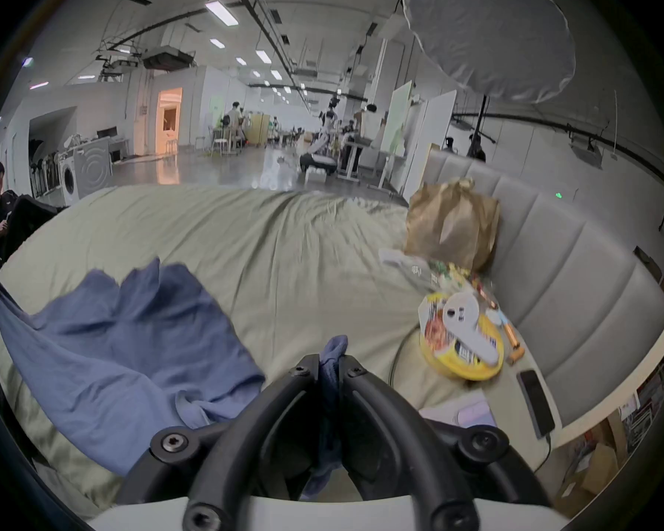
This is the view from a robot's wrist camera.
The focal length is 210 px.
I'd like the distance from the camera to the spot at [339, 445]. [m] 0.078 metres
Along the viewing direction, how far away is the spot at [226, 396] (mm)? 205 millimetres
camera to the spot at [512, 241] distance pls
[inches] 17.0 inches
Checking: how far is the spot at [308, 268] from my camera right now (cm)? 46.3 centimetres
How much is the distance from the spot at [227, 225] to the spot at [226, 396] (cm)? 48.5 centimetres
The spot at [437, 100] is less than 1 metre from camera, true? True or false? false
